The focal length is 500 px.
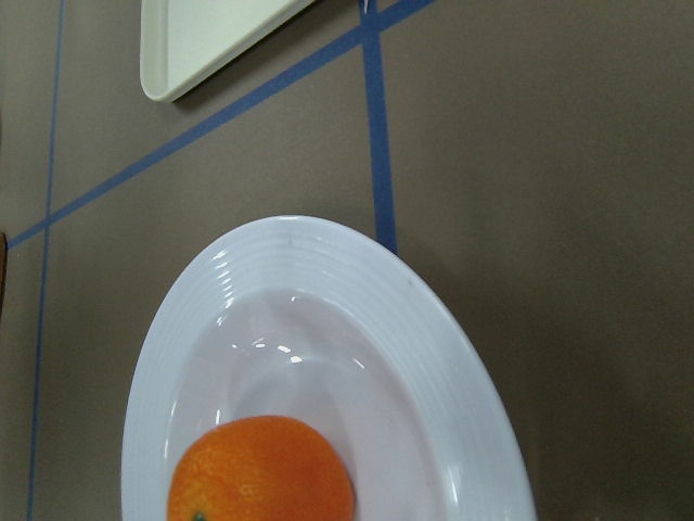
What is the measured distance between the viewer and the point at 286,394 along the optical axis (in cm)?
22.2

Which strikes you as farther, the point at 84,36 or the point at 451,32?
the point at 84,36

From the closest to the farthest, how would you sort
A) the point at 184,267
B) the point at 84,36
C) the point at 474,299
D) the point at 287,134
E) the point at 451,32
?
1. the point at 474,299
2. the point at 451,32
3. the point at 287,134
4. the point at 184,267
5. the point at 84,36

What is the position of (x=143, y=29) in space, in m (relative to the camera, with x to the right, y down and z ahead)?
(-0.147, -0.164, 0.359)

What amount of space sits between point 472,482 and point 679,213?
9.8 cm

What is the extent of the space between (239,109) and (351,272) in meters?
0.16

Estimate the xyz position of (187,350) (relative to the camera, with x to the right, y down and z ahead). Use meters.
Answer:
(-0.080, 0.045, 0.247)

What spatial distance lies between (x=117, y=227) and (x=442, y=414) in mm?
320

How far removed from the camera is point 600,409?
153mm

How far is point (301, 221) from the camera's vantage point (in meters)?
0.20

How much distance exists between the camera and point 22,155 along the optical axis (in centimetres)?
56.8

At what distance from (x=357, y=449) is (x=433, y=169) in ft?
0.38

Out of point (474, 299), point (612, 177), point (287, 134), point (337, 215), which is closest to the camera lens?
point (612, 177)

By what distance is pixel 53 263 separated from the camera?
18.34 inches

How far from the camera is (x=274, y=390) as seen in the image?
22.7 cm

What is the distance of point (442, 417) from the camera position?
0.499 feet

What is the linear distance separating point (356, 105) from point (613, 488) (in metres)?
0.18

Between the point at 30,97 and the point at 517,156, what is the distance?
595mm

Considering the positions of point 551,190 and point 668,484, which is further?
point 551,190

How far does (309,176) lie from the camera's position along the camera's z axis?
0.25 metres

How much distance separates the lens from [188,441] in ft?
0.81

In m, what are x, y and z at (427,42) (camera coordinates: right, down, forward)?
(0.033, -0.091, 0.211)

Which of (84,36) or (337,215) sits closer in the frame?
(337,215)
